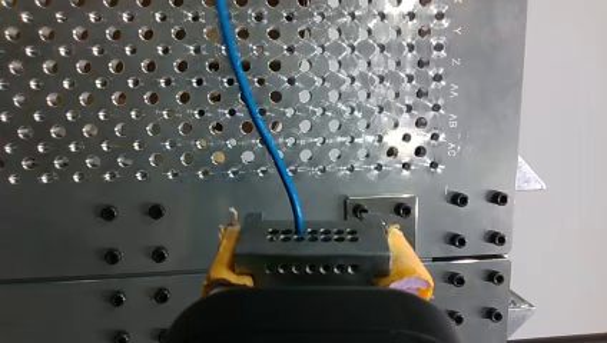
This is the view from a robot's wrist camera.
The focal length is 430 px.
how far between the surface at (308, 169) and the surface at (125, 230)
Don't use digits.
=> five inches
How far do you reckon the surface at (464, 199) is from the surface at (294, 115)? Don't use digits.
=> five inches
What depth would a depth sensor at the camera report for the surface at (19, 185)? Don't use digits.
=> eleven inches
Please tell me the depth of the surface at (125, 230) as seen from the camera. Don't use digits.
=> twelve inches
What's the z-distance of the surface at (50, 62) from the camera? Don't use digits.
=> eleven inches
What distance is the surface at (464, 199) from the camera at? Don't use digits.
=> twelve inches
